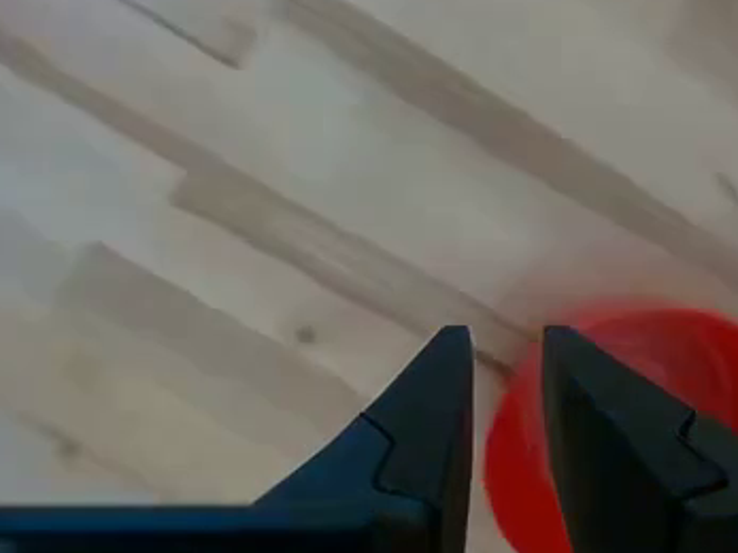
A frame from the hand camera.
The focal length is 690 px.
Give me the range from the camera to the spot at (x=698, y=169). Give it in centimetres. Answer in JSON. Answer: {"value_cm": 24.7}
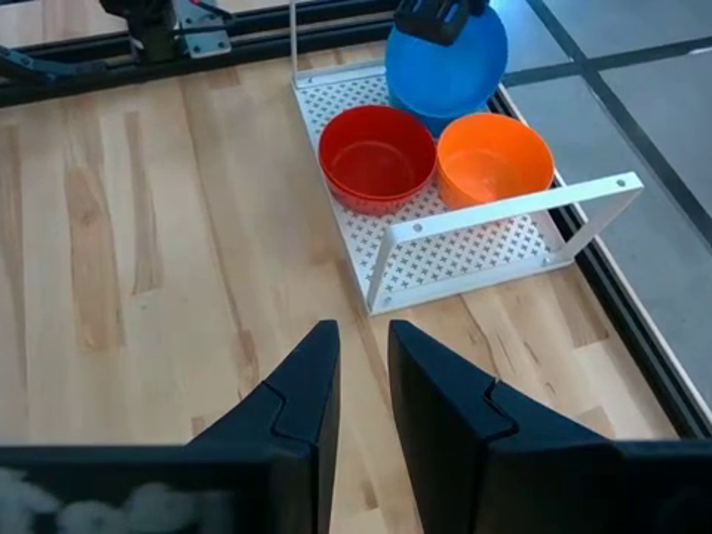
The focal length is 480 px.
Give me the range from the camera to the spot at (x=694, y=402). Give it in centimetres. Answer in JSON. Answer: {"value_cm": 44.0}
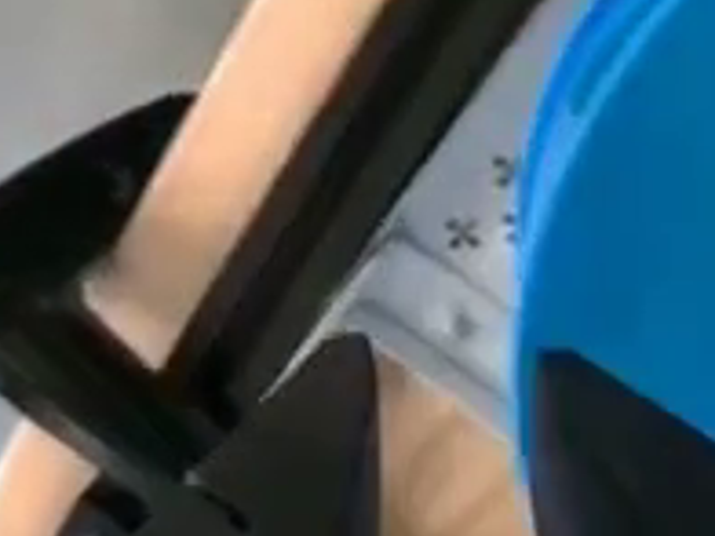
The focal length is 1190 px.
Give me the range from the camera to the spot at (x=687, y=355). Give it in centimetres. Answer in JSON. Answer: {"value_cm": 18.0}
